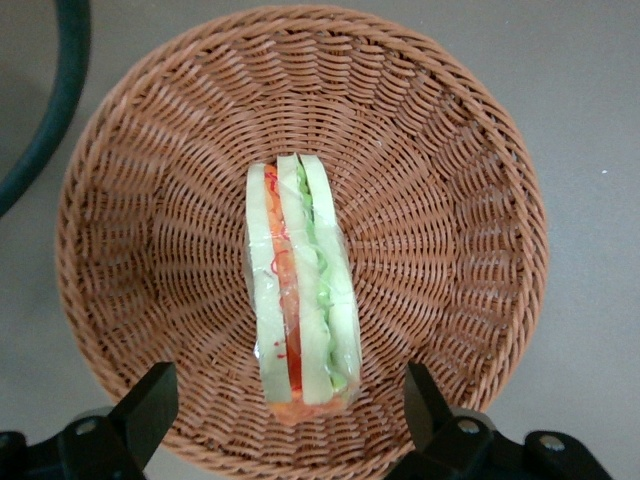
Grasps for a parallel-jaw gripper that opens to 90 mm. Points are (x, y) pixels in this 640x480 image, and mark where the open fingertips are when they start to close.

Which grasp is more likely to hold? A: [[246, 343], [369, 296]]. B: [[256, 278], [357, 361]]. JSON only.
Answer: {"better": "A", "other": "too_narrow"}

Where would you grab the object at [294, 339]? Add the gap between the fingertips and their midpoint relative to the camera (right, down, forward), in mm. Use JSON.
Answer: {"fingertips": [[236, 328], [381, 292]], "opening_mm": 77, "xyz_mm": [-8, 34, 200]}

